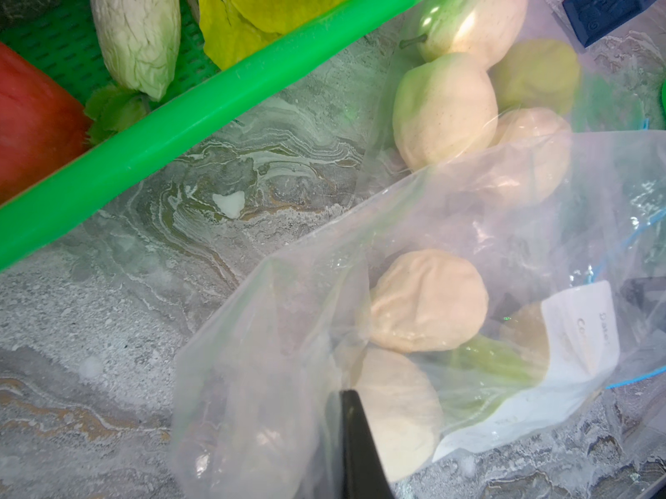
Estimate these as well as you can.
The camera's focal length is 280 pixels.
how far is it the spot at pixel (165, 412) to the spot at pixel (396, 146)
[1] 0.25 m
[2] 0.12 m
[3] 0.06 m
1
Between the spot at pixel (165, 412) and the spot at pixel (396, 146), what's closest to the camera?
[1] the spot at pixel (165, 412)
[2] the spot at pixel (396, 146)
1
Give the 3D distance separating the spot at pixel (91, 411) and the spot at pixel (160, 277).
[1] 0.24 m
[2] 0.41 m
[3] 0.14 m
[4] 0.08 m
4
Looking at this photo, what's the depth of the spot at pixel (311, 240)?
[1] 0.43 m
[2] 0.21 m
2
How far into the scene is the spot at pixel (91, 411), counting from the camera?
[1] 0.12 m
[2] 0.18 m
2
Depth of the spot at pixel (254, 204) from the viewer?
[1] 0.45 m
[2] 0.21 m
2
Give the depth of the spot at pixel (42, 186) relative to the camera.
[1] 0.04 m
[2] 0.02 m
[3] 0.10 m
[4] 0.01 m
3
